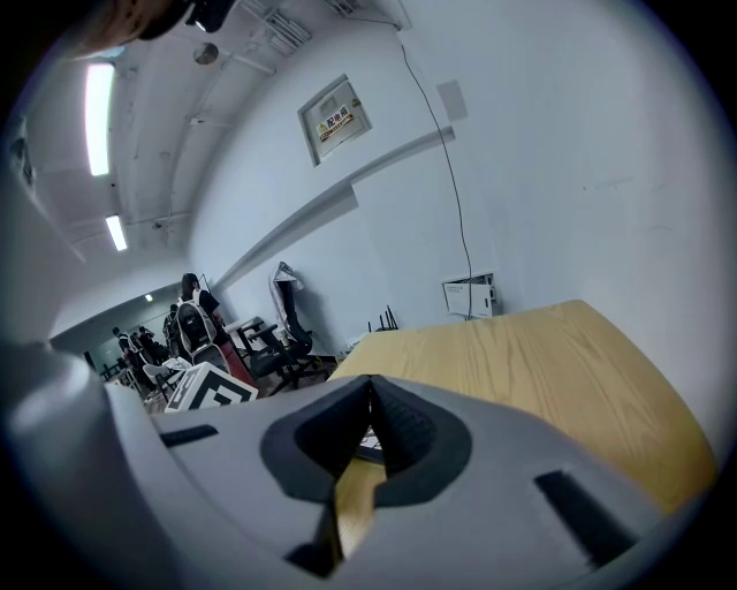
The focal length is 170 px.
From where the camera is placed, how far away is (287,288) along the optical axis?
1.370 meters

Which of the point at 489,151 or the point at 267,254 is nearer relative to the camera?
the point at 489,151

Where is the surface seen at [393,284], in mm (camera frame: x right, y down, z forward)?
(145, -42, 1089)

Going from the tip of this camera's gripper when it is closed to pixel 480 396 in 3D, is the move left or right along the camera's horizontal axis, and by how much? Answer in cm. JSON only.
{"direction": "right", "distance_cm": 16.8}

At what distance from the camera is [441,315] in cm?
102.3

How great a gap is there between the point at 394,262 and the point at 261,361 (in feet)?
4.424

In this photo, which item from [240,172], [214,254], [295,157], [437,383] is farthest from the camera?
[214,254]

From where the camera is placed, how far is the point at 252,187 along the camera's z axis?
1317 millimetres

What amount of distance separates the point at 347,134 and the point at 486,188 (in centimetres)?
87.6

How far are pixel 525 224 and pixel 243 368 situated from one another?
245.3 cm

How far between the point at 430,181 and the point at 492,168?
31.6 centimetres

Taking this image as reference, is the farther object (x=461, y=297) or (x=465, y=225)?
(x=461, y=297)

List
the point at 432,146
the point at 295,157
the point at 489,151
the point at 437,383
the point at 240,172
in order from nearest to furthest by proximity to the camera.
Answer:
the point at 437,383 → the point at 489,151 → the point at 432,146 → the point at 295,157 → the point at 240,172

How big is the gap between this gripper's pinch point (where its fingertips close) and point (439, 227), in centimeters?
92.5

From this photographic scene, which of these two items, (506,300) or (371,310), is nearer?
(506,300)

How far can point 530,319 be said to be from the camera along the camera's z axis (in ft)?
0.982

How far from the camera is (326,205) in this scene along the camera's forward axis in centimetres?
120.8

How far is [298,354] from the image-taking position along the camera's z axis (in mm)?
1453

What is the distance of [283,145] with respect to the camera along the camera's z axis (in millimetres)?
1044

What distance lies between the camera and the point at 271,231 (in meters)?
1.360

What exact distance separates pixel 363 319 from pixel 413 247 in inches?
28.14

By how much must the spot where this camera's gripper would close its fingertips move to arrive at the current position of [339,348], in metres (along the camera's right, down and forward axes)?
(-0.302, 0.520, 1.552)

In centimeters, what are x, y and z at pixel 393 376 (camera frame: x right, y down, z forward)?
(4.6, 17.0, 32.4)

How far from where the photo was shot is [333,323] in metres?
1.567

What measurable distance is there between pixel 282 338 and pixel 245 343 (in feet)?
2.993

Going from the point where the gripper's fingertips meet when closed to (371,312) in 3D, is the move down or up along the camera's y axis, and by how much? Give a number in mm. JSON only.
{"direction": "down", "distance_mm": 117}

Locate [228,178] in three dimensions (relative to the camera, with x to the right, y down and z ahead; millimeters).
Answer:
(-1625, -1293, 1457)
